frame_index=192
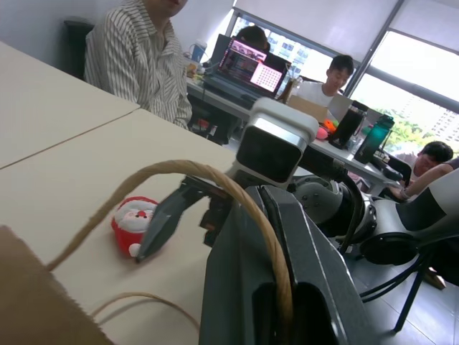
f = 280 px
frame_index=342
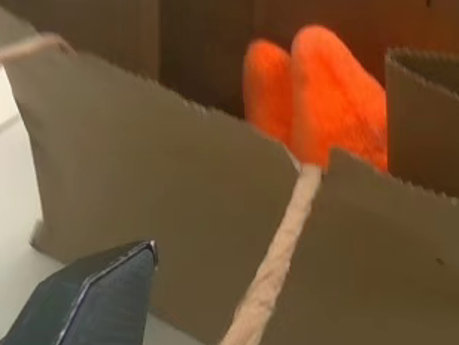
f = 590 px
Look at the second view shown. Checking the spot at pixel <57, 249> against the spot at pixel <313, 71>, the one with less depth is the spot at pixel <313, 71>.
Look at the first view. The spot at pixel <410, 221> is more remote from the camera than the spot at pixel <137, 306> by 49 millimetres.
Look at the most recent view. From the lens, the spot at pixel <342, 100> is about 221 millimetres away.
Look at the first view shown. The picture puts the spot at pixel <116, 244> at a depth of 321 millimetres.
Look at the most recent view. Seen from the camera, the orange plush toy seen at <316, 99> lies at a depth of 226 millimetres.
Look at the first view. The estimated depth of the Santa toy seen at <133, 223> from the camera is 303 millimetres.
